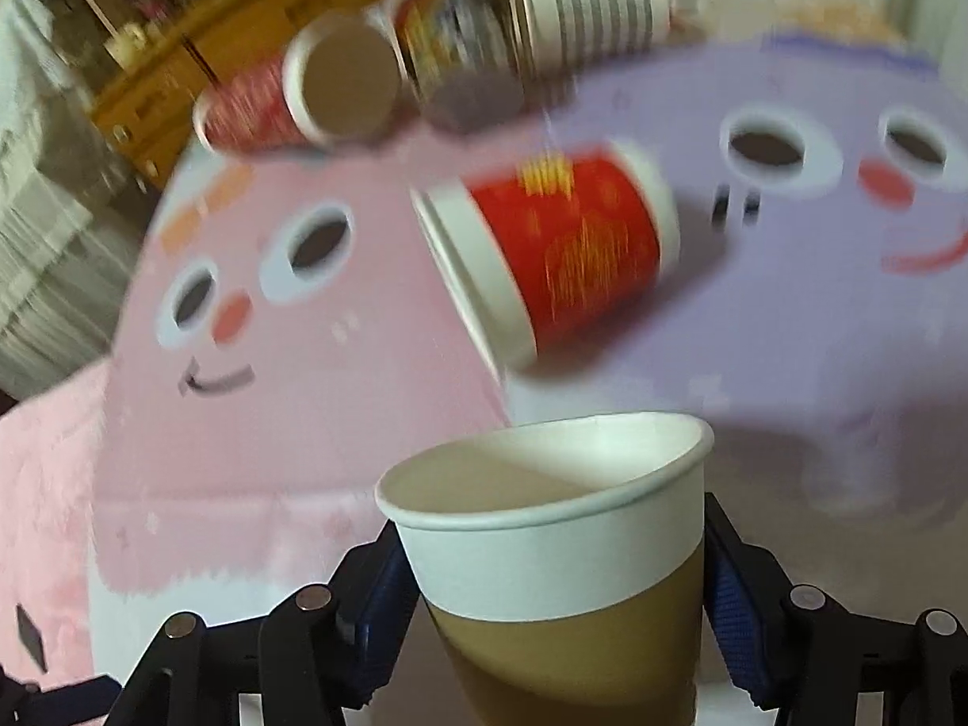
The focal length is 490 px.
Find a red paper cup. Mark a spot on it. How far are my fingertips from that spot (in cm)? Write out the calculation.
Where the fingertips would meet: at (556, 520), depth ≈ 12.9 cm
Red paper cup: at (539, 247), depth ≈ 15.5 cm
Forward = object depth - fingertip depth = 15.5 - 12.9 = 2.6 cm
Right of the fingertips ≈ -0.5 cm
Down from the fingertips ≈ -8.1 cm
Distance = √(forward² + right² + down²) = √(2.6² + (-0.5)² + (-8.1)²) = 8.5 cm
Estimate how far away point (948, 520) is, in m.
0.148
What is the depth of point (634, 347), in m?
0.203
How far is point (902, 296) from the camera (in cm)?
18.8
